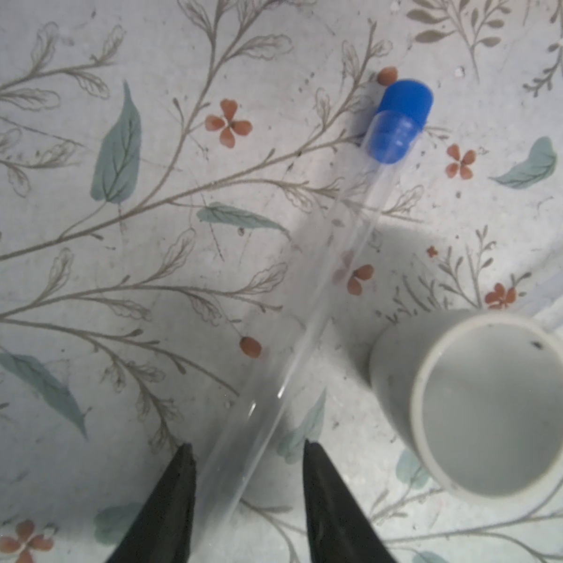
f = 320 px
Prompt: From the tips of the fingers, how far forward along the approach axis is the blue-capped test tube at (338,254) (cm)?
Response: roughly 3.9 centimeters

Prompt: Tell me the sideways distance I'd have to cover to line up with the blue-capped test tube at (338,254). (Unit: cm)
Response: 3.2 centimeters right

